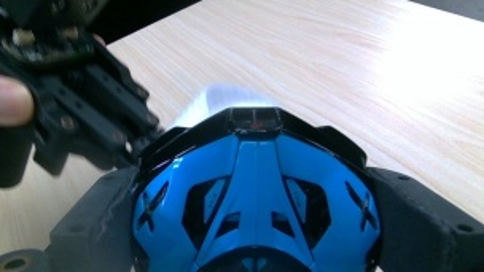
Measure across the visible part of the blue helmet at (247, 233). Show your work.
Real span ≈ 5.7 cm
Opposite edges: (132, 233), (379, 233)
Span in the image = 379 − 132 = 247 px
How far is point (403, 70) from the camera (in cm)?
35.0
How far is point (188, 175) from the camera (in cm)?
7.6
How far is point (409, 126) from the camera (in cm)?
30.0
